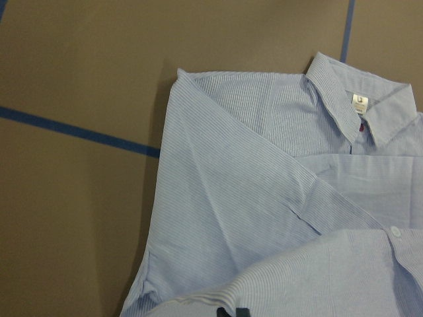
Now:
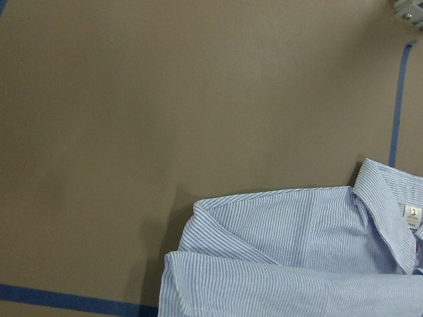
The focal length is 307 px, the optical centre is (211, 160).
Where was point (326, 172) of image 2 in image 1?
[284, 62]
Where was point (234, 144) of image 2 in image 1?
[208, 34]
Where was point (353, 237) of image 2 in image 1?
[306, 113]
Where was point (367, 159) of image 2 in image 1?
[319, 53]
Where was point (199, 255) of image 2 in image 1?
[180, 105]
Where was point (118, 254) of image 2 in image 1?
[122, 105]
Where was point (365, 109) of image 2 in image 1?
[319, 15]
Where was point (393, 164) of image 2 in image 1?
[344, 61]
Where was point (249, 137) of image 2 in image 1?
[220, 29]
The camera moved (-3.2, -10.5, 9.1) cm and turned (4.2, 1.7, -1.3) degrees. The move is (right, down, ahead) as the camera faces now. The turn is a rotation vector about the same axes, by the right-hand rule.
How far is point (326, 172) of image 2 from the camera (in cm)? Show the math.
Same point in image 1: (284, 62)
Lens distortion: small
With the camera's turn undone = (284, 62) rotated by (-4.2, -1.7, 1.3) degrees = (275, 88)
Shift in y = 88 - 172 = -84 px
Pixels from centre = 88 - 160 = -72 px
Depth = (focal length * move down - pixels from centre * move ahead) / shift = (307 * (-10.5) - (-72) * 9.1) / (-84) = (-3223.5 - (-655.2)) / (-84) = -2568.3 / (-84) = 30.6 cm
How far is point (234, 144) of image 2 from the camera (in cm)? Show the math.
Same point in image 1: (208, 34)
Lens distortion: small
With the camera's turn undone = (208, 34) rotated by (-4.2, -1.7, 1.3) degrees = (202, 59)
Shift in y = 59 - 144 = -85 px
Pixels from centre = 59 - 160 = -101 px
Depth = (focal length * move down - pixels from centre * move ahead) / shift = (307 * (-10.5) - (-101) * 9.1) / (-85) = (-3223.5 - (-919.1)) / (-85) = -2304.4 / (-85) = 27.1 cm
